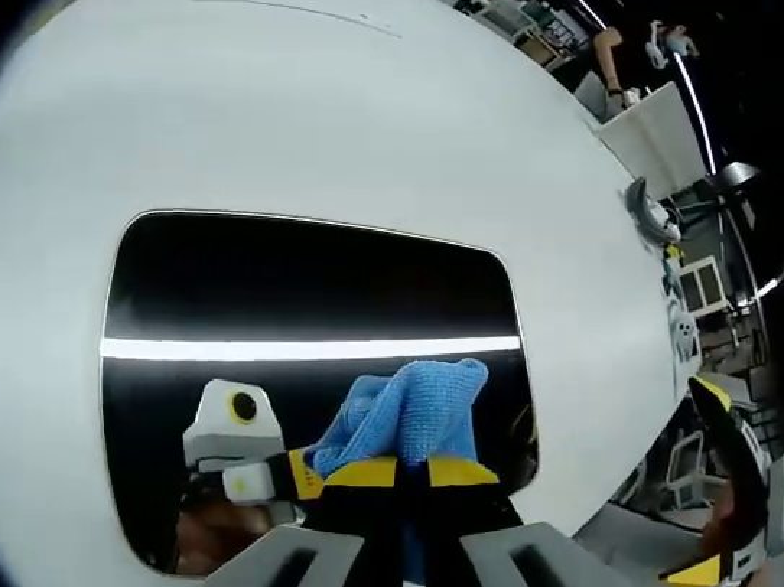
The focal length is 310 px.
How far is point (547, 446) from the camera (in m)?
0.19
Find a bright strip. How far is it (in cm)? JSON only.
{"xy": [301, 349], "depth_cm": 12.6}
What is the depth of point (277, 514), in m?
0.11
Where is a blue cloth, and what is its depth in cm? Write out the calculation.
Location: (410, 414)
Opposite edges: (392, 376), (402, 461)
Span in pixels = sqrt((402 - 392)^2 + (461 - 376)^2) = 86 px
Actual span: about 3.4 cm
Distance = focal length * actual span / span in pixels = 310 * 3.4 / 86 = 12.3 cm
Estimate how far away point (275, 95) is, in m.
0.16
